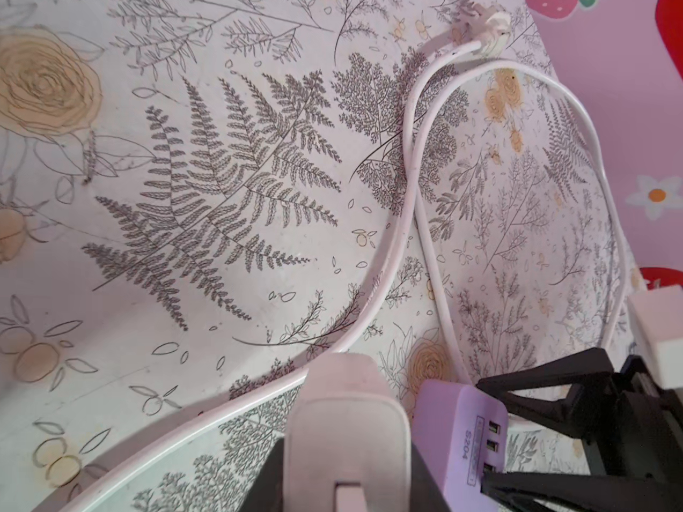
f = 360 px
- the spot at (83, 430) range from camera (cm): 13.0
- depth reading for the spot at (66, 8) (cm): 14.7
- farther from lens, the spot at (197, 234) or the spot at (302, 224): spot at (302, 224)
